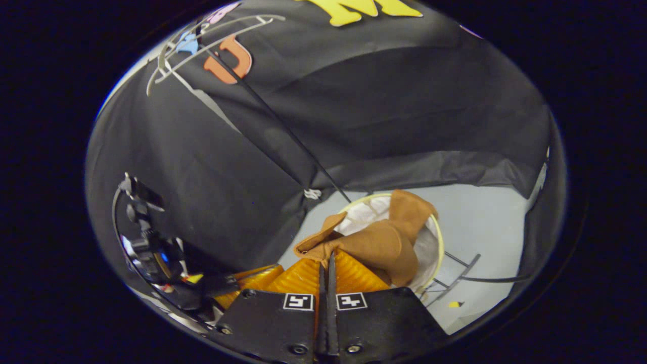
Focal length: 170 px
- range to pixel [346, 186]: 856 millimeters
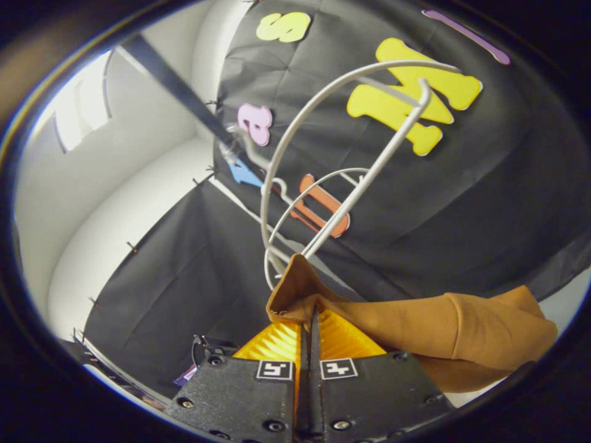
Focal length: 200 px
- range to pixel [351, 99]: 464 millimeters
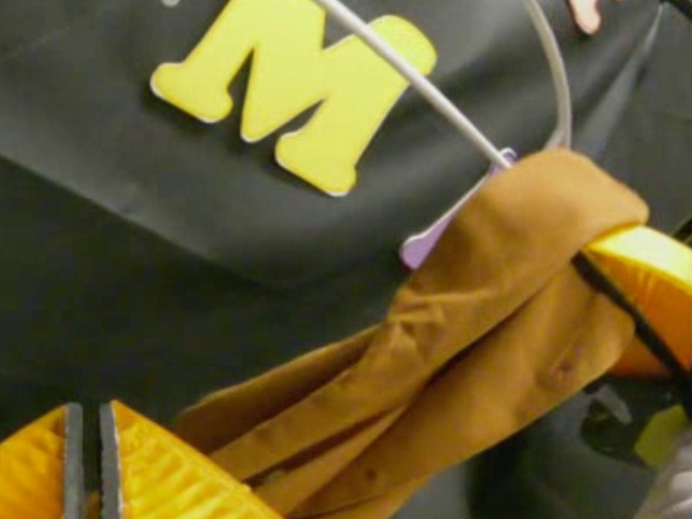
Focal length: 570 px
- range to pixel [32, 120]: 527 millimeters
